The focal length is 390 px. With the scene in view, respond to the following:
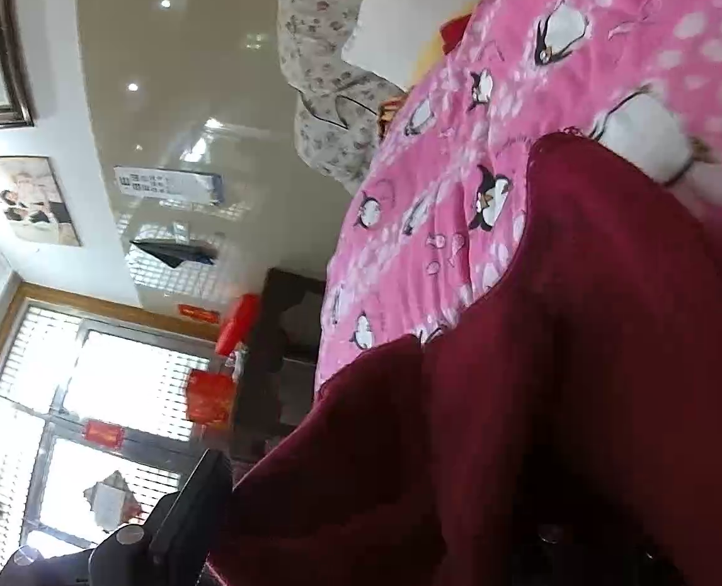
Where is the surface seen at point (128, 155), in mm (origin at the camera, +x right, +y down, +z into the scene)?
(-958, -628, 1367)

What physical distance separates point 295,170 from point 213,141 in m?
0.336

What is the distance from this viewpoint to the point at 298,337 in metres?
2.512

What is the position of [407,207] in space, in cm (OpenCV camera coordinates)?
(4.4, -8.1, 35.8)

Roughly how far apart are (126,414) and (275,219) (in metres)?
1.644

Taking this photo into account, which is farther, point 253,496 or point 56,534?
point 56,534

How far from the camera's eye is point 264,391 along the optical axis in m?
1.663

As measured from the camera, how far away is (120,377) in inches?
87.76

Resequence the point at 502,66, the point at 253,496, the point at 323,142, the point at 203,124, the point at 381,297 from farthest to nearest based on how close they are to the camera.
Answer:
the point at 203,124
the point at 323,142
the point at 381,297
the point at 502,66
the point at 253,496

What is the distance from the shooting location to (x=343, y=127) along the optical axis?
0.897 m

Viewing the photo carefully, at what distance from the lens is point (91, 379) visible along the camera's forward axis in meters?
2.148

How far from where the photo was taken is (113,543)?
2.27 inches

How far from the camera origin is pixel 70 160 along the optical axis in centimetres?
135.6

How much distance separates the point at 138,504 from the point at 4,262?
206.4 centimetres

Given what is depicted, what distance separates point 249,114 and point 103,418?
209.1cm

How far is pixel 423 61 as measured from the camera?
0.582 m

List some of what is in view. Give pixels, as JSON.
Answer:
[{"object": "maroon garment", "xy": [550, 413]}]

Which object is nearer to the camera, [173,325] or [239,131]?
[239,131]
